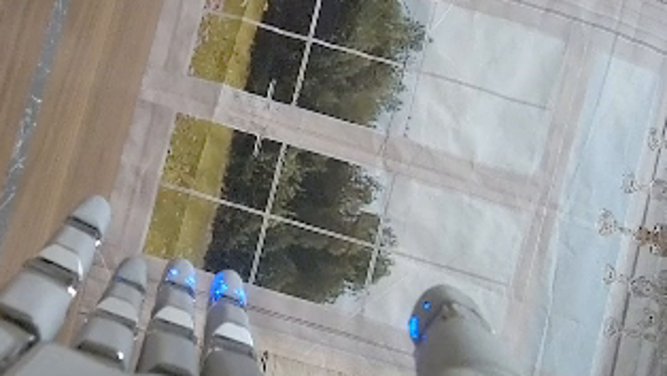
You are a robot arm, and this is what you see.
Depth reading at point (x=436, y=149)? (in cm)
59.7
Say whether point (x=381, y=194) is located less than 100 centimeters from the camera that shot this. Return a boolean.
True
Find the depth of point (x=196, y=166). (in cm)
52.0
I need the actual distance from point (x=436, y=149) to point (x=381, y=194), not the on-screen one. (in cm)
8.0
